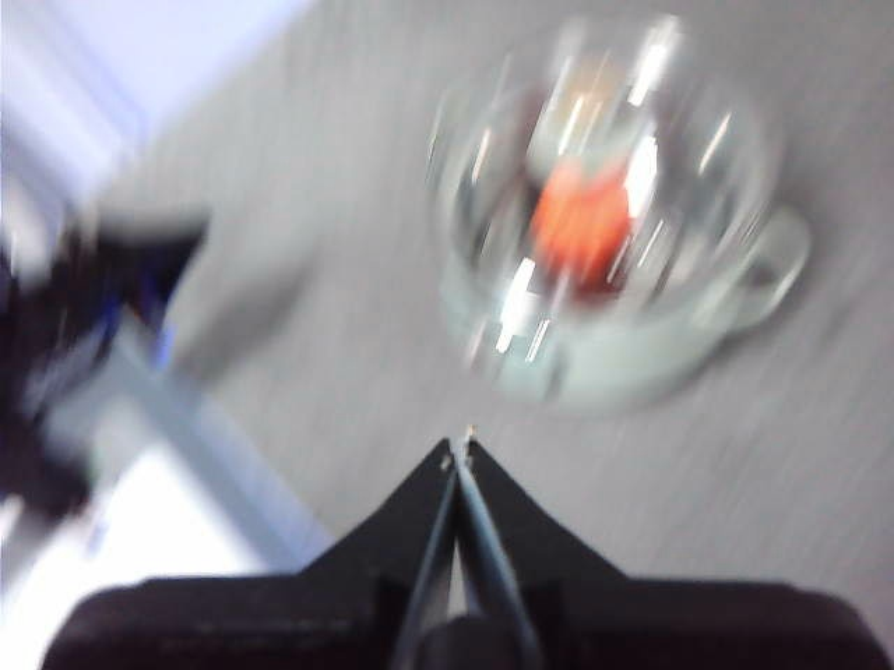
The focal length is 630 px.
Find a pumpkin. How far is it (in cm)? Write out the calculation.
Position in the image: (580, 224)
Edges: (537, 204), (627, 236)
Size in the image = √((627 − 537)² + (236 − 204)²) = 96 px
Physical size ≈ 7.8 cm
Distance = focal length × physical size / size in the image = 630 × 7.8 / 96 = 51.2 cm
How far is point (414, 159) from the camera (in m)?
0.703
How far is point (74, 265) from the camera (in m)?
0.458
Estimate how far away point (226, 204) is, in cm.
73.3
